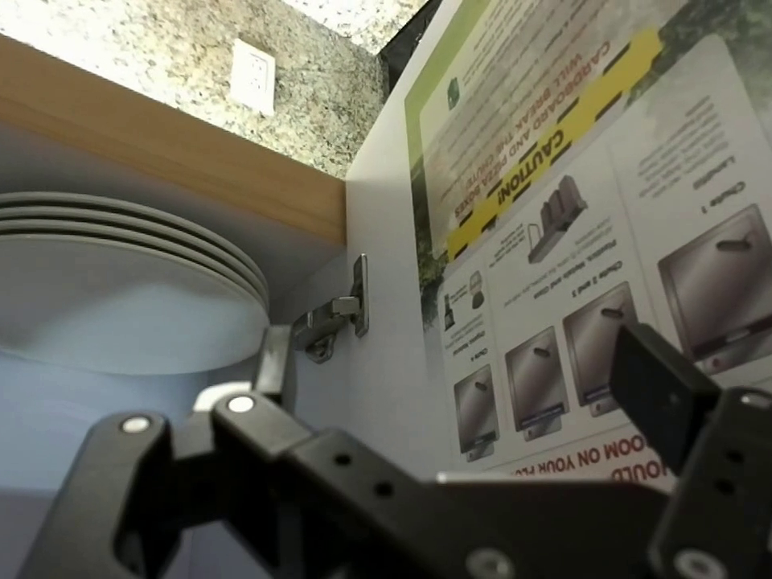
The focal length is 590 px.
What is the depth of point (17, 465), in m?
0.56
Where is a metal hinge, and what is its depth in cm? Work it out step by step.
Pixel: (318, 326)
Edges: (329, 300), (364, 335)
Span in the image = √((364 - 329)² + (335 - 300)²) = 49 px
Actual span ≈ 3.9 cm
Depth = focal length · actual span / span in the image = 590 · 3.9 / 49 = 47.0 cm
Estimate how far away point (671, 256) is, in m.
0.20
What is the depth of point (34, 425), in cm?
57.3
